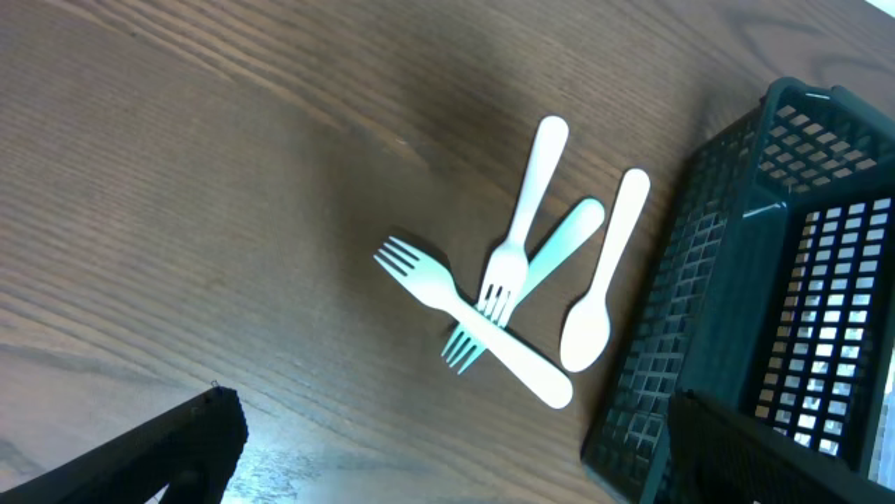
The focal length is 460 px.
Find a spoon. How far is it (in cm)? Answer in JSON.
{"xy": [585, 328], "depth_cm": 31.2}
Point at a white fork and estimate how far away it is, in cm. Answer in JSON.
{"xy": [508, 263], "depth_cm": 29.8}
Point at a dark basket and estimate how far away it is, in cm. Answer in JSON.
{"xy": [762, 328], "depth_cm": 34.1}
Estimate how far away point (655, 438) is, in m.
0.249
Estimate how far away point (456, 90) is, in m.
0.323
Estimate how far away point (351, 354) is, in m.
0.279
